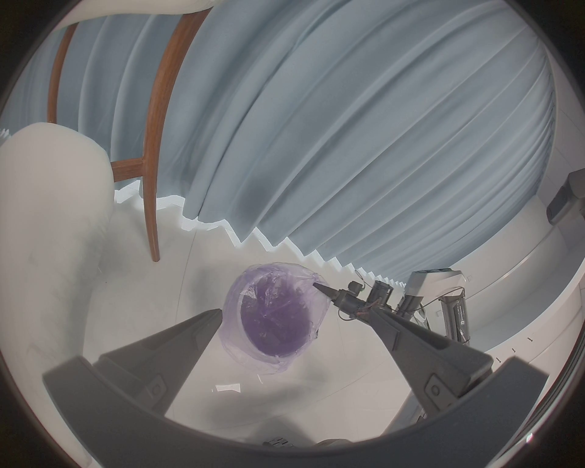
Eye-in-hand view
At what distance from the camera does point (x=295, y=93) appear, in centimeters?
32.8
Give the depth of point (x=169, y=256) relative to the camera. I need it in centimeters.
46.9
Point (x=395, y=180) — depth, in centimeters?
55.6
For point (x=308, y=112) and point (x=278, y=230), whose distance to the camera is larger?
point (x=278, y=230)
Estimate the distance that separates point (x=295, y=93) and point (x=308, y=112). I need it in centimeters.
7.1
